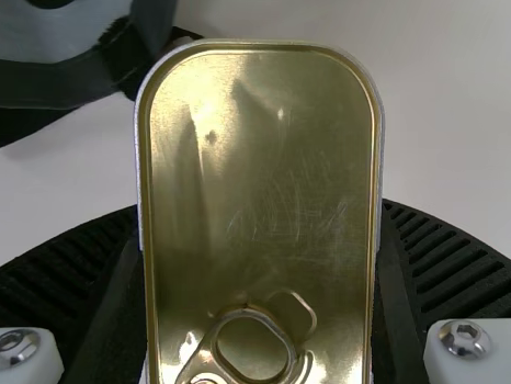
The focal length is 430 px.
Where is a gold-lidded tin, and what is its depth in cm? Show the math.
Position in the image: (259, 134)
Edges: (143, 244), (376, 244)
Span in pixels = 376 - 143 = 233 px
Physical span ≈ 5.1 cm
Depth = focal length × physical span / span in pixels = 430 × 5.1 / 233 = 9.4 cm
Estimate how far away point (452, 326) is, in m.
0.066
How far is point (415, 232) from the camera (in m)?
0.100
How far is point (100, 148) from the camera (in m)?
0.251
